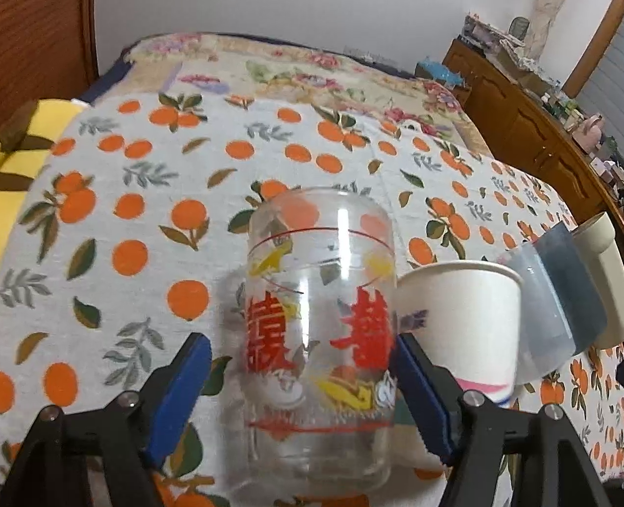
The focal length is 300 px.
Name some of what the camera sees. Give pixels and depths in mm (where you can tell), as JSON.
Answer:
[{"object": "clear glass cup", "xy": [318, 330]}, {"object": "white paper cup", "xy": [463, 320], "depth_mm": 106}]

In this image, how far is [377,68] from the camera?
47.68 inches

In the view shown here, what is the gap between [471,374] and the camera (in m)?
0.098

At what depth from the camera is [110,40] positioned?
126.5cm

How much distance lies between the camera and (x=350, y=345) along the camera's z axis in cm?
8.8

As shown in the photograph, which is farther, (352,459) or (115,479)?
(352,459)

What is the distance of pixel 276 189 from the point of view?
0.191 m

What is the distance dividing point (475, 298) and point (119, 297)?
162mm

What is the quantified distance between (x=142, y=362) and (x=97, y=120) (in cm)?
19.6

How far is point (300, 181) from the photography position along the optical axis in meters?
0.201

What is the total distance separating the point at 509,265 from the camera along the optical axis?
15.4 cm

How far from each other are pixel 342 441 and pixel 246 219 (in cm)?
13.0

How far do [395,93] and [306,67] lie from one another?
0.362m

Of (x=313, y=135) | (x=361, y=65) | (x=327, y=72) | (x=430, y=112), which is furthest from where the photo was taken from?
(x=361, y=65)

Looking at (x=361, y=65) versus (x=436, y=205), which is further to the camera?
(x=361, y=65)

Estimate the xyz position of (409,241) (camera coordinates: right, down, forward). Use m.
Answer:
(0.068, -0.008, 0.203)

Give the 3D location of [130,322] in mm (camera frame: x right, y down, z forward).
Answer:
(-85, 32, 120)

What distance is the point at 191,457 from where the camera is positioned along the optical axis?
0.098 metres
